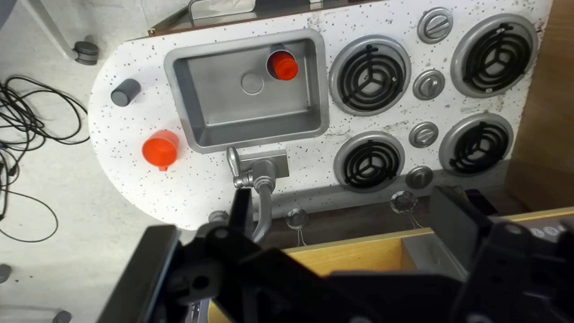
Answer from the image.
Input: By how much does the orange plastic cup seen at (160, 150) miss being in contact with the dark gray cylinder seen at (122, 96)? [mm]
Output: 65
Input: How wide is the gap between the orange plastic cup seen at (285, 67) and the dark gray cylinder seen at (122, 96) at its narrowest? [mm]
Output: 204
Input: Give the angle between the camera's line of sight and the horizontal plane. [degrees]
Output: 60
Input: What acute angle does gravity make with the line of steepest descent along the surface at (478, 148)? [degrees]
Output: 86
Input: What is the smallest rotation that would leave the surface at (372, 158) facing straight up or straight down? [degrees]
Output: 1
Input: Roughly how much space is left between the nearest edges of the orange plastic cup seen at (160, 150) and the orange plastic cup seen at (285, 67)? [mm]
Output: 198
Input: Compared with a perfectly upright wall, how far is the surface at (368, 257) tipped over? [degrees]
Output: 79
